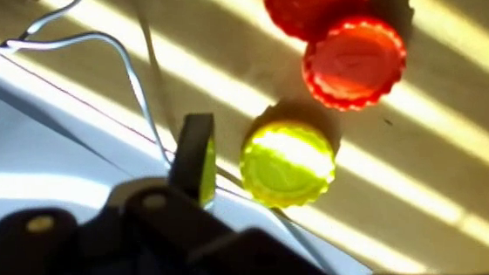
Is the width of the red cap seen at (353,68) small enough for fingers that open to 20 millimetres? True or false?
false
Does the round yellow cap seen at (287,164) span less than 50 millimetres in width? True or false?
true
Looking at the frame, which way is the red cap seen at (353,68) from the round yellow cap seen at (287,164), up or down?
up
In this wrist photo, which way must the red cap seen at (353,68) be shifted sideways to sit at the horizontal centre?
left
